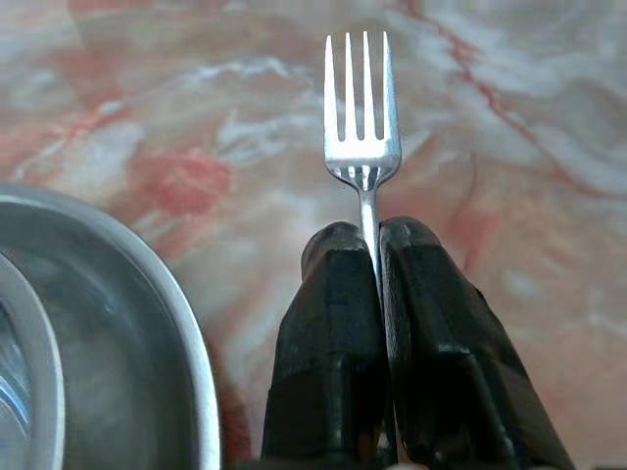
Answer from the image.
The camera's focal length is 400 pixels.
Give the pixel coordinates of a fork.
=> <361, 149>
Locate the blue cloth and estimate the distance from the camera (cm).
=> Not visible.
